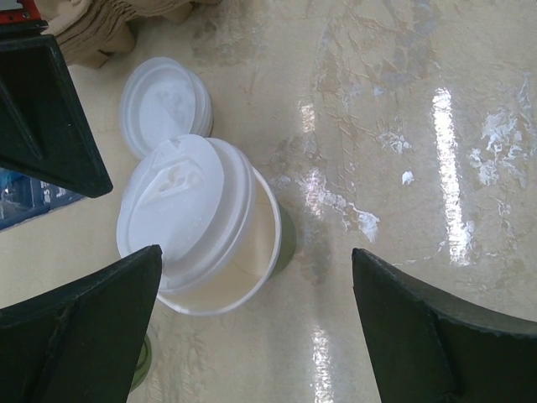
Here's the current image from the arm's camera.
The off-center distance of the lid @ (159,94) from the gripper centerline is 9.7 cm left.
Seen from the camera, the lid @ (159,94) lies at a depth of 30.5 cm.
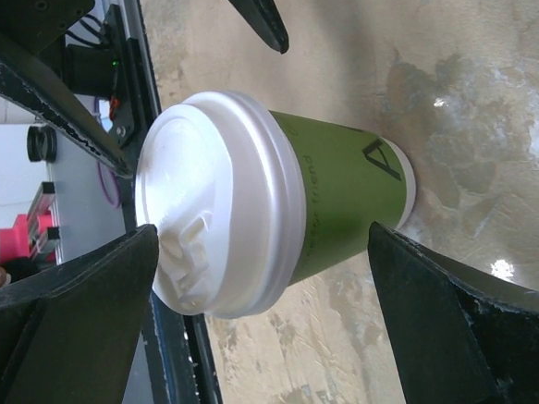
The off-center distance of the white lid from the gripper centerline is 1.2 cm left.
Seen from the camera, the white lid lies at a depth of 11.4 cm.
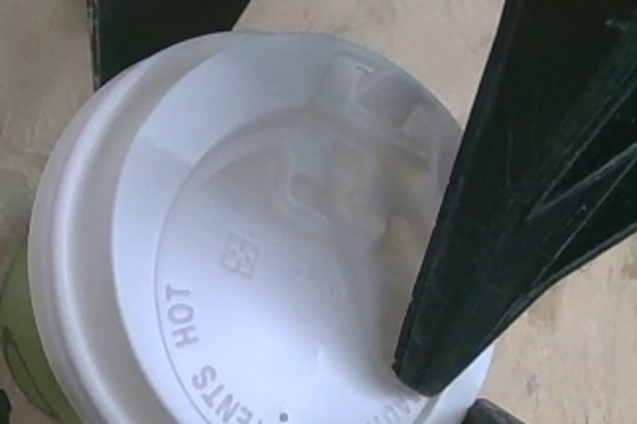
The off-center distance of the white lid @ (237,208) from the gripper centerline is 0.3 cm right.
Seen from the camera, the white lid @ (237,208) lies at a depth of 12.3 cm.
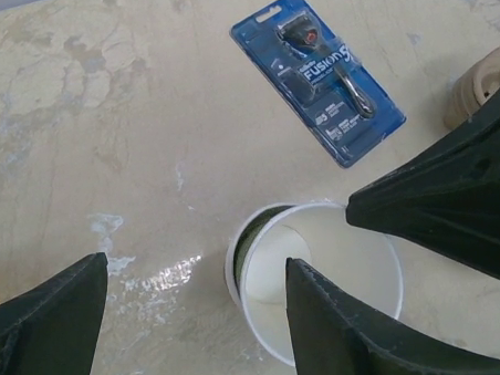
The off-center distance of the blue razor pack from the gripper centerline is 10.7 cm right.
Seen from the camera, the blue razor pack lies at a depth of 44.6 cm.
